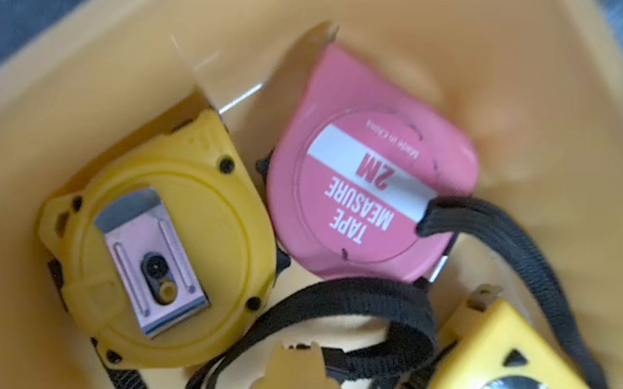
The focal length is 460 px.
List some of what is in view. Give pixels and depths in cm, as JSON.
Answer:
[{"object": "black strap", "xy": [363, 301], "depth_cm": 12.6}, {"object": "pink tape measure", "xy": [370, 179], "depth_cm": 13.4}]

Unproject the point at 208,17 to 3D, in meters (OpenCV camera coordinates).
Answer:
(-0.023, -0.036, 0.103)

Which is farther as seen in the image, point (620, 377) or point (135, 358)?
point (620, 377)

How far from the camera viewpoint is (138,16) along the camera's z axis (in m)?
0.09

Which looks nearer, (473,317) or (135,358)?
(135,358)

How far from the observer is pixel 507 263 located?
5.70 inches

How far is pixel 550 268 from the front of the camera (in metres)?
0.14

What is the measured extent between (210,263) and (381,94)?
0.214 feet

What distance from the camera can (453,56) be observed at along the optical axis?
137 mm

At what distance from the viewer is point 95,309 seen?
11.8cm

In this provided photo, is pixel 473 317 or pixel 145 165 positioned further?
pixel 473 317

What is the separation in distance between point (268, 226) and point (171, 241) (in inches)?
1.04

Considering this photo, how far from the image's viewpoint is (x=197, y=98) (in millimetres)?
136

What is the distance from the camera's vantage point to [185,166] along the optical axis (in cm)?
12.2

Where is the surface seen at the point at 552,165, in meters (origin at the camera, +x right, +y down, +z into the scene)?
(0.065, -0.007, 0.129)

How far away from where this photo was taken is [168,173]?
12.1 cm

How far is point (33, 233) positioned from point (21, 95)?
5.9 centimetres

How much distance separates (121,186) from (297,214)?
48 millimetres
